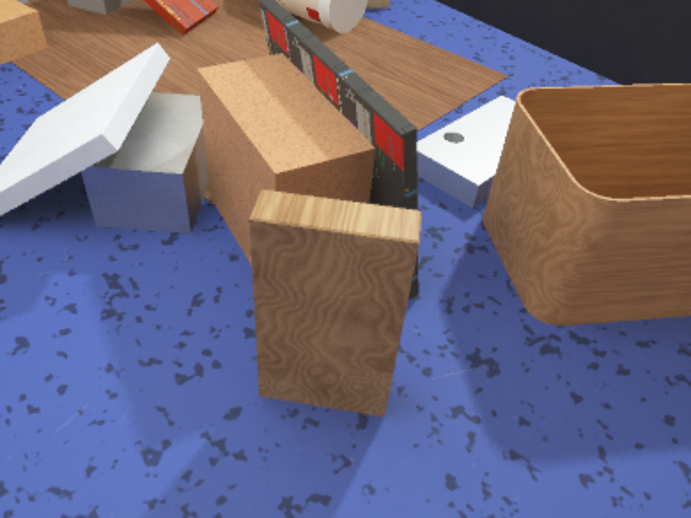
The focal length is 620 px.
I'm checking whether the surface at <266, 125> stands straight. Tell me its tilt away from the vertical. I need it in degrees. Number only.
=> 90
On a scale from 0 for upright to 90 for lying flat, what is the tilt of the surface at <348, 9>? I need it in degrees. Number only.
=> 0
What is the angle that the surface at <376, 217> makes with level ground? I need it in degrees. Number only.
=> 0
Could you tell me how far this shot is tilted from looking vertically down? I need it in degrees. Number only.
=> 47
